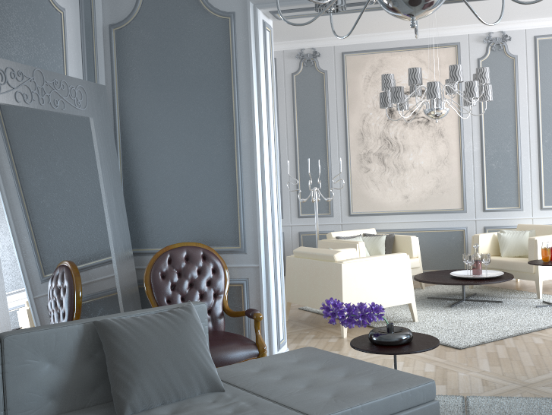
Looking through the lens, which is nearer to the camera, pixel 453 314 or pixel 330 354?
pixel 330 354

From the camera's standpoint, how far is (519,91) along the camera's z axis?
7042 millimetres

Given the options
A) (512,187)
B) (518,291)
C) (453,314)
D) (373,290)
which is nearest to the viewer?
(373,290)

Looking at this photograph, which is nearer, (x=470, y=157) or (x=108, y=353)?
(x=108, y=353)

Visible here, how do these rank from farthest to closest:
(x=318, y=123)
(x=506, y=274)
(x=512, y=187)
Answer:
(x=318, y=123)
(x=512, y=187)
(x=506, y=274)

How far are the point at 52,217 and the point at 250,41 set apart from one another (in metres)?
1.52

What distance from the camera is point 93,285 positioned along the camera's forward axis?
3.70 m

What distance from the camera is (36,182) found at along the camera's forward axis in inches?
131

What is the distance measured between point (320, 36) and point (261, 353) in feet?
15.3

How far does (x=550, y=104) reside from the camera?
275 inches

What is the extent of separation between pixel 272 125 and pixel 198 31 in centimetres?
72

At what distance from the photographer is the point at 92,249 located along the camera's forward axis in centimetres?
374

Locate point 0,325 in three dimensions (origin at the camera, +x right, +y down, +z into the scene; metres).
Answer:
(-1.17, 0.50, 2.92)

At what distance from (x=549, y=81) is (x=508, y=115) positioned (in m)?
0.54

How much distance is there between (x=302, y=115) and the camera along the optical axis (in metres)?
7.65

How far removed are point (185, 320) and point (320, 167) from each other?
203 inches

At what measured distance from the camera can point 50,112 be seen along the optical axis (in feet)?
11.6

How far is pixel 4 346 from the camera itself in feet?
7.67

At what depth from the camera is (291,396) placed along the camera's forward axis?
2.48m

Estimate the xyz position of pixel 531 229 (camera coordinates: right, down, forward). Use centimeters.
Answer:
(257, 23, 667)

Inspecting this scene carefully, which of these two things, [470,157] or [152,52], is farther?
[470,157]

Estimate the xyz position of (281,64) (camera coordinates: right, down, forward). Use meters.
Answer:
(0.06, -1.64, 7.68)

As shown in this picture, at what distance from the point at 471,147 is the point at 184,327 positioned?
5.34 meters
